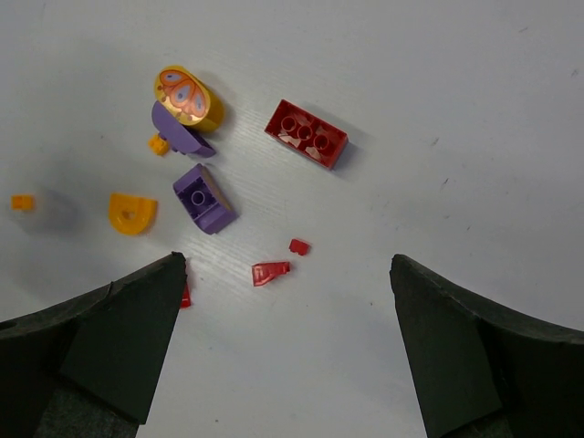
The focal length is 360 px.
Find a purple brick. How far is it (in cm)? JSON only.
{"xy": [185, 141], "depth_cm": 32.1}
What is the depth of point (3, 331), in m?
0.072
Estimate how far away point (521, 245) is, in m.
0.294
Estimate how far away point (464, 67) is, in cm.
30.3
